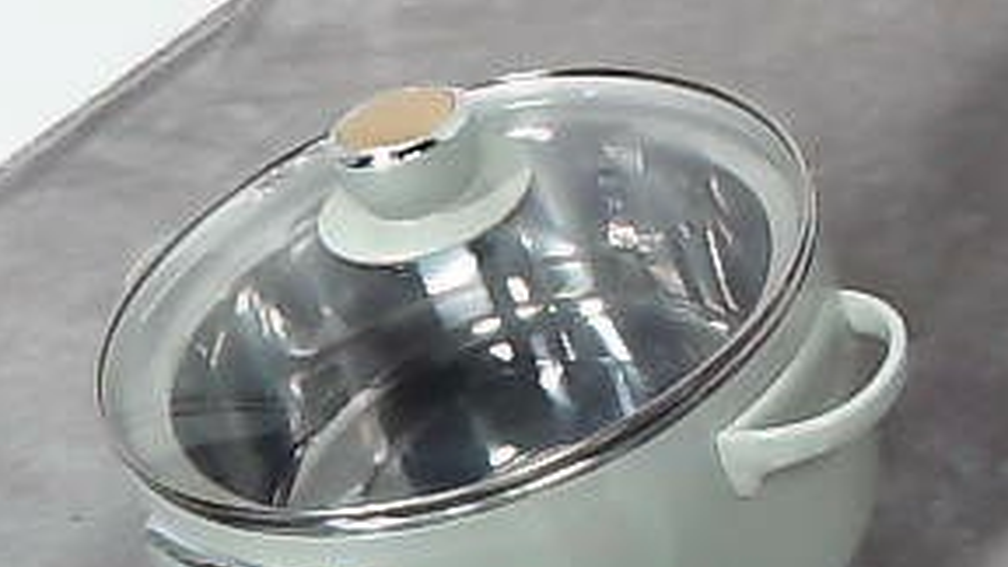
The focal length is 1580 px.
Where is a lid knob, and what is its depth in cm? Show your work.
Position in the image: (425, 183)
Opposite edges: (337, 176), (530, 176)
Apparent size = 530 - 337 = 193 px
Actual size ~ 6.0 cm
Distance from the camera = focal length * actual size / apparent size = 1580 * 6.0 / 193 = 49.1 cm
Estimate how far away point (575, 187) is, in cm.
58.7
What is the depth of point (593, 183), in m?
0.585
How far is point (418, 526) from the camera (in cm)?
43.4
